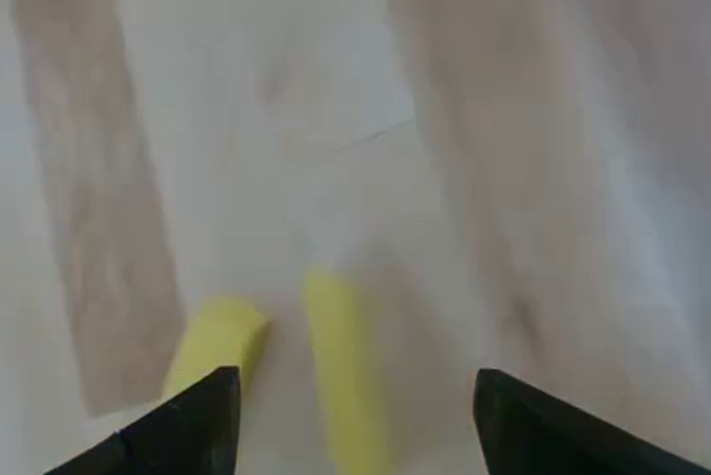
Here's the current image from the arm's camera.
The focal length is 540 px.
Distance from the fingertips to the yellow eraser-like slab @ 338,323: 4.5cm.
